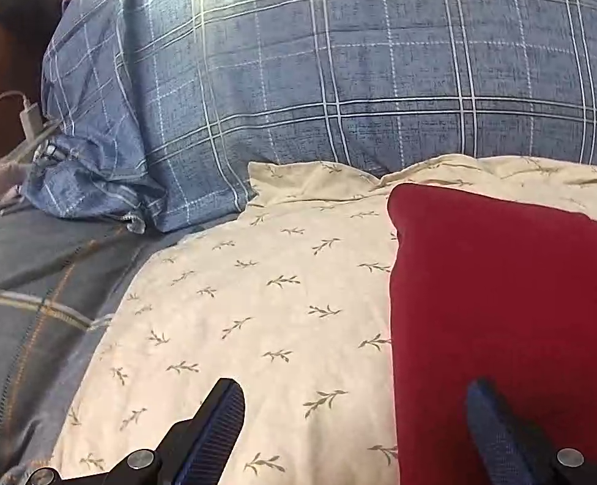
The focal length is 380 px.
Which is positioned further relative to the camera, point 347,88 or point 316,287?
point 347,88

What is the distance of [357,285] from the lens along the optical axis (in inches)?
11.09

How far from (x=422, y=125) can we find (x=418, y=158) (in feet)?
0.136

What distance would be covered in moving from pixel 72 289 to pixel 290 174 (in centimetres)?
29.3

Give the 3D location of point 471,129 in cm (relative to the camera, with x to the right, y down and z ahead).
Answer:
(19.3, -13.5, 38.9)

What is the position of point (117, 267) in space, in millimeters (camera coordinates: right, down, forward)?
(-231, 26, 440)

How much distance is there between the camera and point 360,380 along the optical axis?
8.27 inches

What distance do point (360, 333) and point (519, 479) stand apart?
178 mm

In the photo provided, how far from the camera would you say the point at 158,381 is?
0.252 metres

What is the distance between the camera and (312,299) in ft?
0.926

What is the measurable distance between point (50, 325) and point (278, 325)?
26.4 centimetres

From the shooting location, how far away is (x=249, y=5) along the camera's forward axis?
41.4 cm

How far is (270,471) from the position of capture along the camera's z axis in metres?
0.177

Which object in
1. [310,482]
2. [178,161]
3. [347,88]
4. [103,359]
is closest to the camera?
[310,482]

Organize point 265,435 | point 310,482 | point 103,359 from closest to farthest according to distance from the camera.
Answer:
1. point 310,482
2. point 265,435
3. point 103,359

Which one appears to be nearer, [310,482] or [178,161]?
[310,482]

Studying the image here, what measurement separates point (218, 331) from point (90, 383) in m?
0.136

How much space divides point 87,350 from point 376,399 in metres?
0.301

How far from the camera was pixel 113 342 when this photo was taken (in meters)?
0.321

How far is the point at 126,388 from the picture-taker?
0.258 meters

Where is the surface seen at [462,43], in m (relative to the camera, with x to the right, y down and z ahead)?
(0.180, -0.239, 0.365)

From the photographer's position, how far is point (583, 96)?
0.333m

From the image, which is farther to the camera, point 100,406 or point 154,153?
point 154,153
